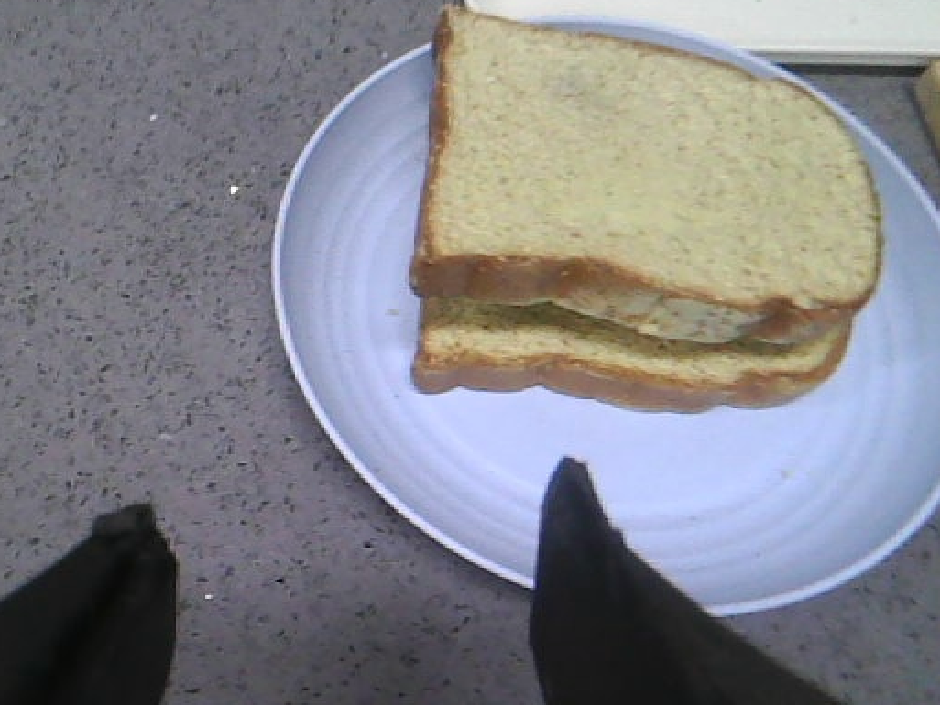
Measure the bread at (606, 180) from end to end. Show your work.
Real span ≈ 14.1 cm
Edge pixels: (429, 150), (877, 226)
Span in the image = √((877 - 429)² + (226 - 150)²) = 454 px
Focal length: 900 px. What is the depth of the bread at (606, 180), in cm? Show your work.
Depth = focal length · real span / span in the image = 900 · 14.1 / 454 = 28.0 cm
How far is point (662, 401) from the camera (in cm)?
29.6
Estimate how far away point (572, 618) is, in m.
0.107
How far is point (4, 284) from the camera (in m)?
0.313
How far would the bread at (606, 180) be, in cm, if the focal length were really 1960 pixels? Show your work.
Depth = focal length · real span / span in the image = 1960 · 14.1 / 454 = 60.9 cm
